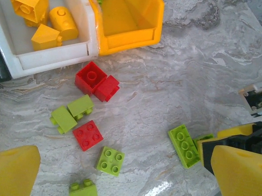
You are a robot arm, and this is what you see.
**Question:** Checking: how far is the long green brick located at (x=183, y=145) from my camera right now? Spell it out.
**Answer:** twenty-eight centimetres

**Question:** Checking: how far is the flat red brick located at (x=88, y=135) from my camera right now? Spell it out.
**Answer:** twenty-four centimetres

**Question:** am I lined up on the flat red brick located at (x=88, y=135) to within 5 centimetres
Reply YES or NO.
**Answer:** NO

